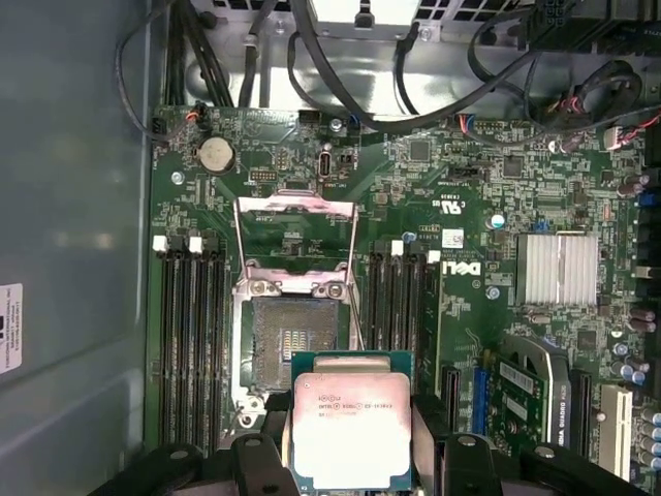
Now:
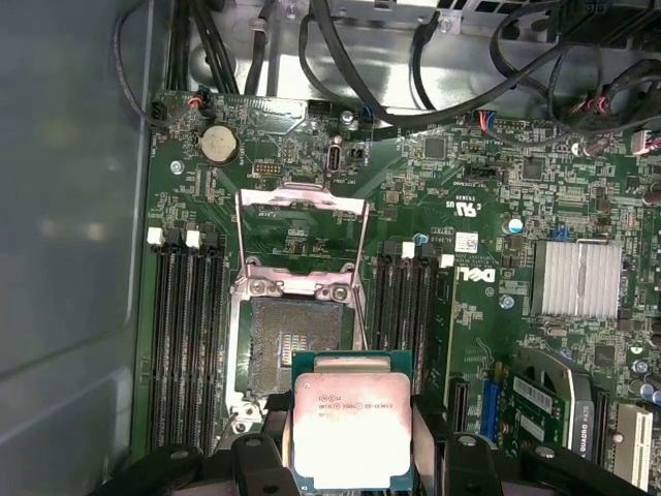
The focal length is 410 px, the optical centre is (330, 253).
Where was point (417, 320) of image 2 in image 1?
[409, 313]
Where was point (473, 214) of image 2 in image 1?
[458, 211]
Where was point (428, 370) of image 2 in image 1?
[420, 360]
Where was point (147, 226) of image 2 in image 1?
[152, 234]
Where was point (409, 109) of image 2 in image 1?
[394, 114]
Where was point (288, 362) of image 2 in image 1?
[289, 357]
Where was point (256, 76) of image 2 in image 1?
[249, 89]
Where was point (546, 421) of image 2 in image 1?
[529, 401]
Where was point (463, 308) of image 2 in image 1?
[451, 300]
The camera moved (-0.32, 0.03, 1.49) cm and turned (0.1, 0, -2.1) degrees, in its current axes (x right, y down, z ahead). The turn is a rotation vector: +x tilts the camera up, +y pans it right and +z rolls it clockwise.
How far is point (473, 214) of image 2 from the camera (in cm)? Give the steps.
Match in image 1: (458, 211)
Lens distortion: small
Corrected for the turn = (458, 211) rotated by (-0.1, 0, 2.1) degrees = (459, 216)
Shift in x = 459 − 473 = -14 px
Pixels from centre = 459 − 330 = 129 px
Depth = (focal length × move right − pixels from centre × move ahead) ÷ shift = (410 × (-0.32) − 129 × 1.49) ÷ (-14) = (-131.2 − 192.21) ÷ (-14) = -323.41 ÷ (-14) = 23.1 cm
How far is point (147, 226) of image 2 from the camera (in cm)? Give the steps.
Match in image 1: (152, 234)
Lens distortion: small
Corrected for the turn = (152, 234) rotated by (-0.1, 0, 2.1) degrees = (153, 228)
Shift in x = 153 − 147 = 6 px, too small to triangulate
Estimated depth ≈ 23.4 cm
